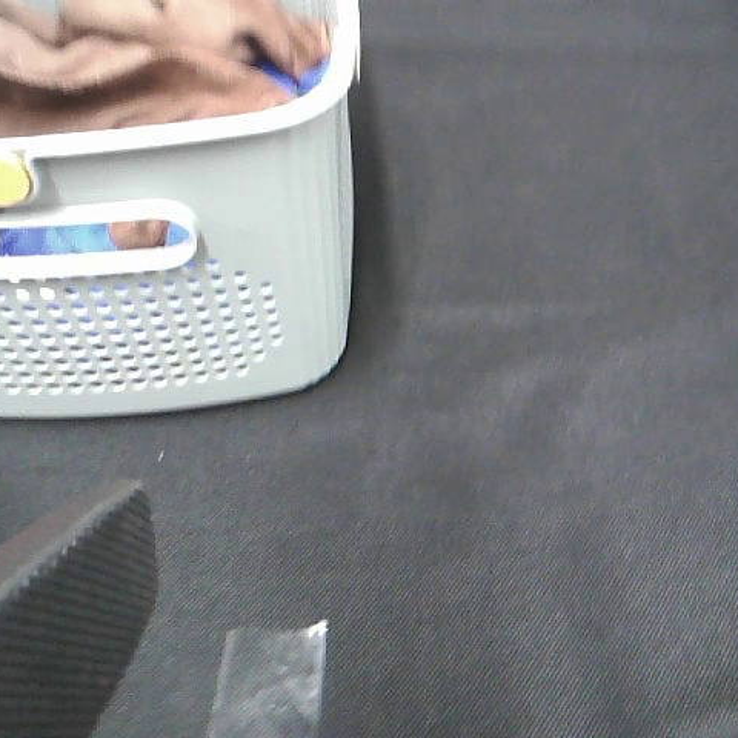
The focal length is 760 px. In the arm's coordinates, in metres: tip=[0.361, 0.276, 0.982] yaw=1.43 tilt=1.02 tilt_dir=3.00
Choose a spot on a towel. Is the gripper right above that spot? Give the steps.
Towel: pixel (137, 62)
Going straight down, the gripper lands: below the picture
Offset right in the picture ≈ -0.179 m
Offset up in the picture ≈ 0.344 m
Picture right, in the arm's axes = (cos(yaw), sin(yaw)) = (cos(1.43), sin(1.43)) = (0.140, 0.990)
Picture up, in the arm's axes = (-sin(yaw), cos(yaw)) = (-0.990, 0.140)
Move = offset right · picture right + offset up · picture up = -0.179 · (0.140, 0.990) + 0.344 · (-0.990, 0.140) = (-0.366, -0.129) m
Goal = tip + move = (0.361, 0.276) + (-0.366, -0.129) = (-0.005, 0.147) m
Length of the move = √((-0.366)² + (-0.129)²) = 0.388 m
Lined up (within 0.02 m)? 0.388 ≥ 0.02, so no
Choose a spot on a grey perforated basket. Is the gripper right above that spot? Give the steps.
Grey perforated basket: pixel (168, 323)
Going straight down, the gripper lands: below the picture
Offset right in the picture ≈ -0.129 m
Offset up in the picture ≈ 0.173 m
Picture right, in the arm's axes = (cos(yaw), sin(yaw)) = (cos(1.43), sin(1.43)) = (0.140, 0.990)
Picture up, in the arm's axes = (-sin(yaw), cos(yaw)) = (-0.990, 0.140)
Move = offset right · picture right + offset up · picture up = -0.129 · (0.140, 0.990) + 0.173 · (-0.990, 0.140) = (-0.189, -0.103) m
Goal = tip + move = (0.361, 0.276) + (-0.189, -0.103) = (0.172, 0.173) m
Length of the move = √((-0.189)² + (-0.103)²) = 0.215 m
Lined up (within 0.02 m)? 0.215 ≥ 0.02, so no
